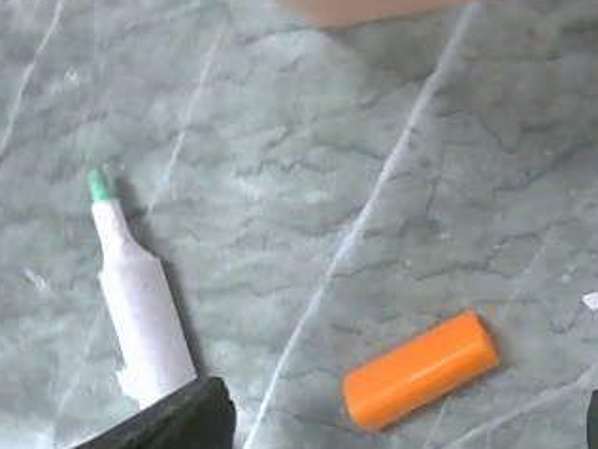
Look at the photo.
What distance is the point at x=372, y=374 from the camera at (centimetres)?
16.4 cm
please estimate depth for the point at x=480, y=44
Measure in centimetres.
16.0 cm
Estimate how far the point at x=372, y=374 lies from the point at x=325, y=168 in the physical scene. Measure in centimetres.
4.3 cm
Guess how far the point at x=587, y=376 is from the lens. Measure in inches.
6.2 in
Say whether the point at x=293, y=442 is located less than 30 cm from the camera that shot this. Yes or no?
yes
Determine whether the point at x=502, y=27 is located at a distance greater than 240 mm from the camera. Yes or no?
no
